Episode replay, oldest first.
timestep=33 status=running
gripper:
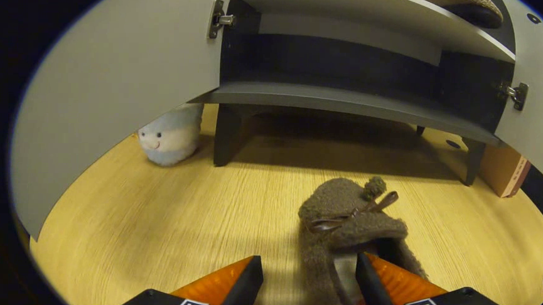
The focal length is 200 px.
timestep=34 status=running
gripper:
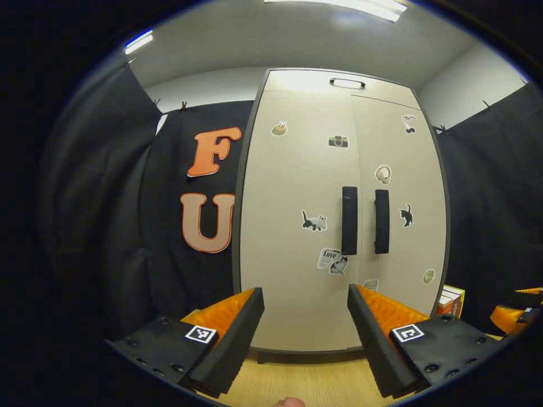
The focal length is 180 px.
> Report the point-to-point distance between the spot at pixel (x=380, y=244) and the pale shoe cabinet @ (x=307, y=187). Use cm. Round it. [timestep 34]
Approximately 20 cm
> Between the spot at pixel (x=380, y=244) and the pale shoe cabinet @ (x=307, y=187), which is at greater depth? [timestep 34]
The pale shoe cabinet @ (x=307, y=187)
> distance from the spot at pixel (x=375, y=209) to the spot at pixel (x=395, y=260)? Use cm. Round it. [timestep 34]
Approximately 14 cm
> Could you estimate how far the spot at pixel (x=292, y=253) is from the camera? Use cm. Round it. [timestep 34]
Approximately 35 cm
